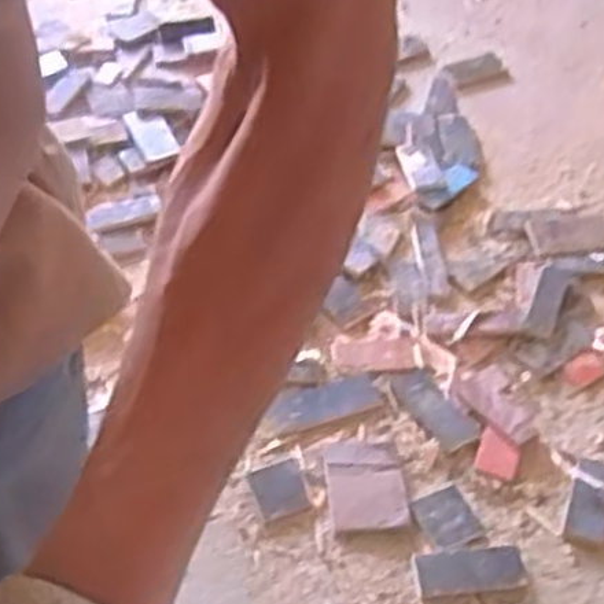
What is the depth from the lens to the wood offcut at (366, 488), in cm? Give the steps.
Edge pixels: (353, 439), (353, 537)
Actual size parallel to the image plane ≈ 14.7 cm
Size in pixels = 537 - 439 = 98 px
Focal length ≈ 1030 px
Distance = focal length · actual size / size in pixels = 1030 · 14.7 / 98 = 154.5 cm
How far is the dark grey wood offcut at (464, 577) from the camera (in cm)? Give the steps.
Edge pixels: (415, 579), (525, 567)
Actual size parallel to the image plane ≈ 15.5 cm
Size in pixels = √((525 - 415)² + (579 - 567)²) = 111 px
Distance = focal length · actual size / size in pixels = 1030 · 15.5 / 111 = 143.8 cm
